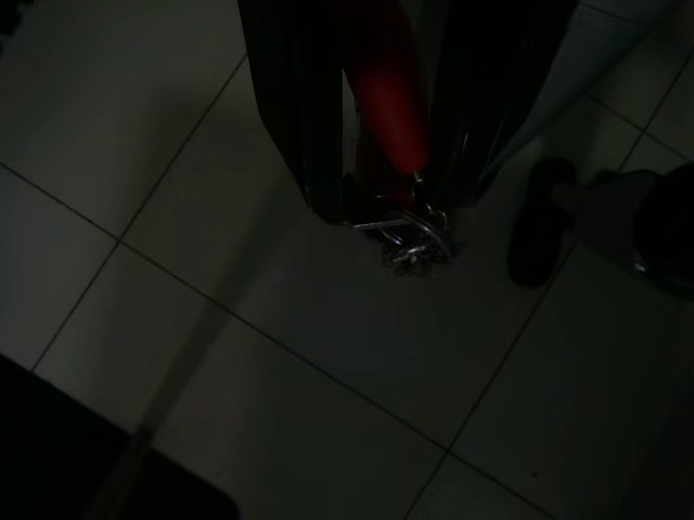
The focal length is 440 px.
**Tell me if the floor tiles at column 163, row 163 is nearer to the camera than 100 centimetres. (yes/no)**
yes

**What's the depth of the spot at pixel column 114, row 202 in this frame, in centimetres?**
69 centimetres

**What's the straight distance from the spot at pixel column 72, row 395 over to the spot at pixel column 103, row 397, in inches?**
2 inches

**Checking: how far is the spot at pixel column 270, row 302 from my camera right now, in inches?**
27 inches

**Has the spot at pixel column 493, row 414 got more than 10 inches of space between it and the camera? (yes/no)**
yes

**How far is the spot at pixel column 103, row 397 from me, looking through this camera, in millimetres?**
682 millimetres

